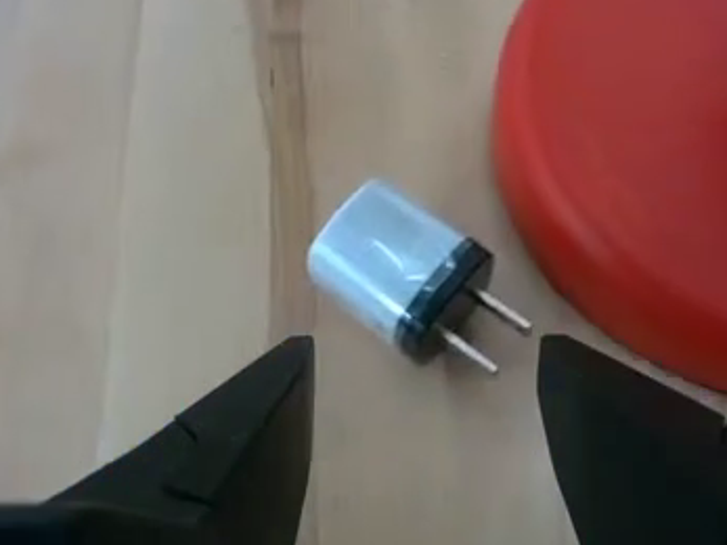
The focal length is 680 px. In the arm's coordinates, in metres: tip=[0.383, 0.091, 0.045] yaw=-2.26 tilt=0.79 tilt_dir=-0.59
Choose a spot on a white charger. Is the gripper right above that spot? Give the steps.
White charger: at (399, 267)
Going straight down, the gripper lands at: (438, 421)
Gap right in the picture ≈ -0.007 m
Gap up in the picture ≈ 0.028 m
Picture right, in the arm's axes = (cos(yaw), sin(yaw)) = (cos(-2.26), sin(-2.26)) = (-0.636, -0.772)
Picture up, in the arm's axes = (-sin(yaw), cos(yaw)) = (0.772, -0.636)
Move = gap right · picture right + gap up · picture up = -0.007 · (-0.636, -0.772) + 0.028 · (0.772, -0.636) = (0.026, -0.012) m
Target = tip + move = (0.383, 0.091) + (0.026, -0.012) = (0.409, 0.079) m
Length of the move = √(0.026² + (-0.012)²) = 0.029 m
Lined up (within 0.02 m)? 0.029 ≥ 0.02, so no
